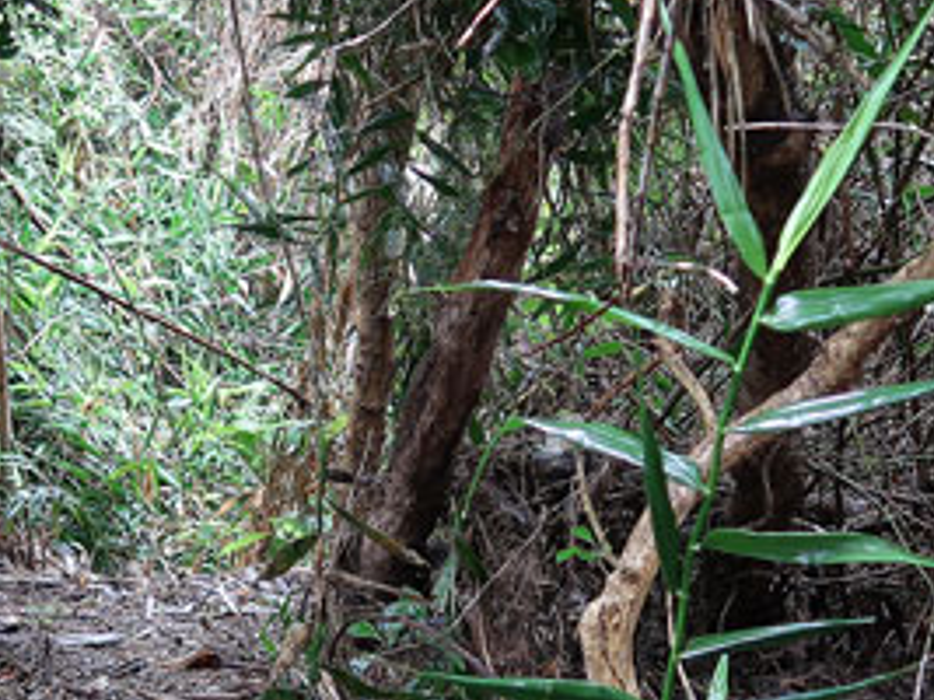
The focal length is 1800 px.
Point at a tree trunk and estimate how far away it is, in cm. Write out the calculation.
Position in the image: (456, 351)
Edge pixels: (376, 586), (547, 85)
Apparent span = √((547 - 376)² + (586 - 85)²) = 529 px
Actual span ≈ 69.0 cm
Depth = focal length · actual span / apparent span = 1800 · 69.0 / 529 = 234.8 cm
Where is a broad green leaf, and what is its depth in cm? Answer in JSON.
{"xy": [851, 141], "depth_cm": 108.9}
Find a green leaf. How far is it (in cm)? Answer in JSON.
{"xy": [855, 404], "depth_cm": 107.3}
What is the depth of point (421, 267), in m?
2.270
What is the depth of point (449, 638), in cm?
216.8
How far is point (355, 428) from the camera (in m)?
2.531
